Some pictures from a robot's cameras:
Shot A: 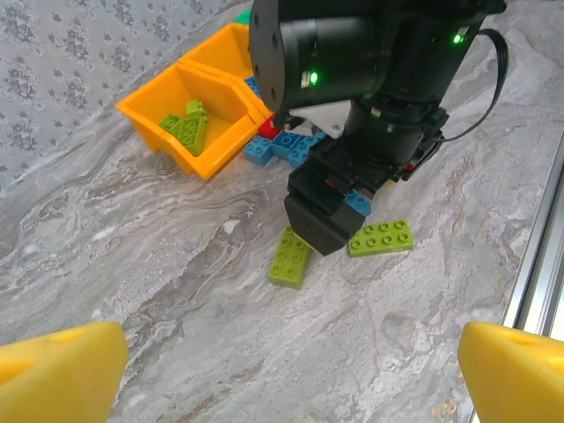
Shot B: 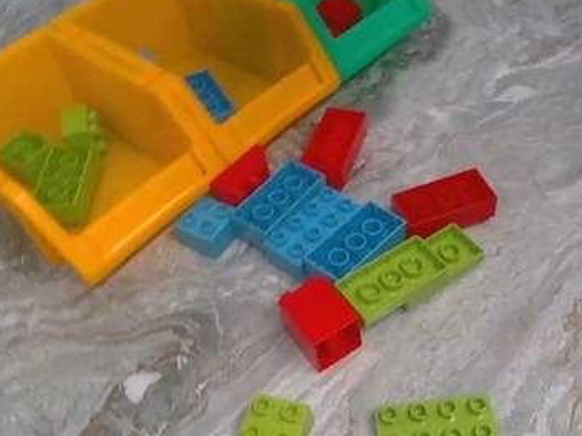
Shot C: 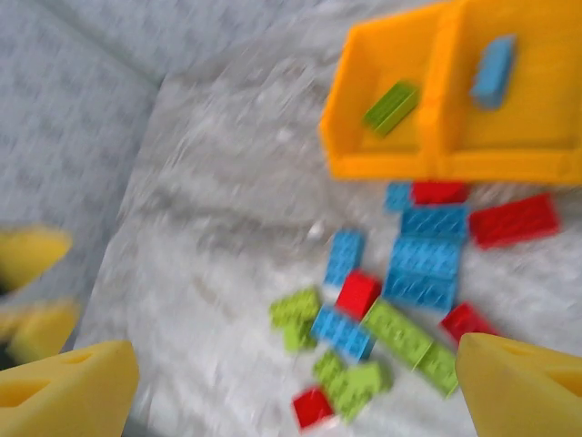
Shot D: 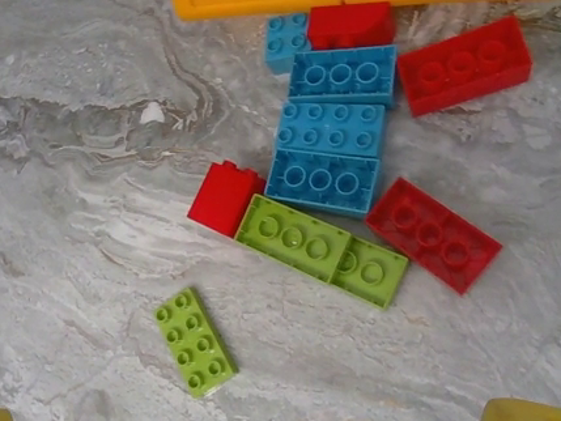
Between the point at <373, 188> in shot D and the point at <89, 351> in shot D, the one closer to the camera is the point at <373, 188> in shot D.
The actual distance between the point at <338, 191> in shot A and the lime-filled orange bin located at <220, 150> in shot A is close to 23.2 cm.
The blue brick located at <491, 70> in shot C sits 34.9 cm from the camera.
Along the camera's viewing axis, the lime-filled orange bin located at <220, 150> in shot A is 44.6 cm out.
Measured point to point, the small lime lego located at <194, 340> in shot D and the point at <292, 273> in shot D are 7.5 cm apart.
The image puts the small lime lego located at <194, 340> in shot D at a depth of 31.5 cm.
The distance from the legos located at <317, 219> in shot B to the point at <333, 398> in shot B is 12.1 cm.
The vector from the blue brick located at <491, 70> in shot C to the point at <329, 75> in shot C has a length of 24.1 cm.
